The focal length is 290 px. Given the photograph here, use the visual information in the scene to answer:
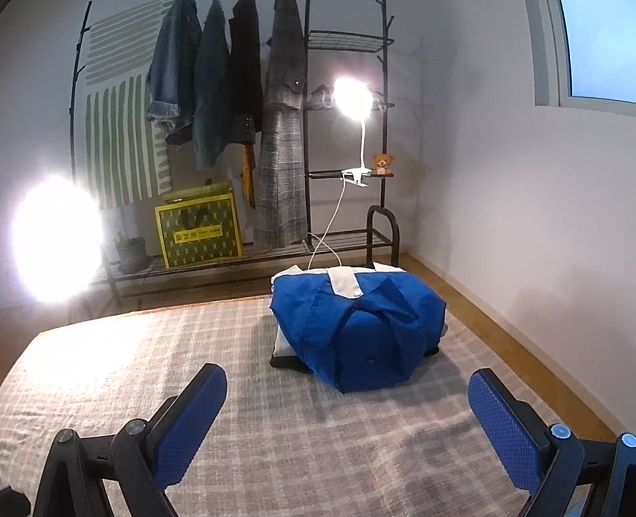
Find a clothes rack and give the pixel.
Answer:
(307, 109)

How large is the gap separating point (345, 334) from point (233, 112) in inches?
31.33

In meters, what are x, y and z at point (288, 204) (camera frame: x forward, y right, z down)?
(1.051, -0.107, -0.194)

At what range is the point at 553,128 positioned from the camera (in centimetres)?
68.0

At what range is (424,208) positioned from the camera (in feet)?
5.34

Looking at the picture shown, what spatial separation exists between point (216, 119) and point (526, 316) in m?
1.32

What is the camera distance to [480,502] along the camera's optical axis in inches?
8.08

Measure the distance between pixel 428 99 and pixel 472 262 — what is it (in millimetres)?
934

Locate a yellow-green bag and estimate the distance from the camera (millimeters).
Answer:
(198, 229), 1099 millimeters

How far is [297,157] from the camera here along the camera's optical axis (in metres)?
1.04

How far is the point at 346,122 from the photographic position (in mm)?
1378

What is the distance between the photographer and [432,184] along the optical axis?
4.972 ft

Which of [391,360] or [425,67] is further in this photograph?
[425,67]

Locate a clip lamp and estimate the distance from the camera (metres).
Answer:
(352, 98), 0.882 metres

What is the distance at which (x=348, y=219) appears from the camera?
1.68 metres

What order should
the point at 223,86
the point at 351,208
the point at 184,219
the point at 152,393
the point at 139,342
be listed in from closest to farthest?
the point at 152,393
the point at 139,342
the point at 223,86
the point at 184,219
the point at 351,208

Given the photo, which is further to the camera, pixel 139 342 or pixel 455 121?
pixel 455 121

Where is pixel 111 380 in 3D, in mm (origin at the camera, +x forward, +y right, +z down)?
(395, -373, 205)

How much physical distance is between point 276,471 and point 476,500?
0.24 metres

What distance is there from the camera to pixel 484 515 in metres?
0.19
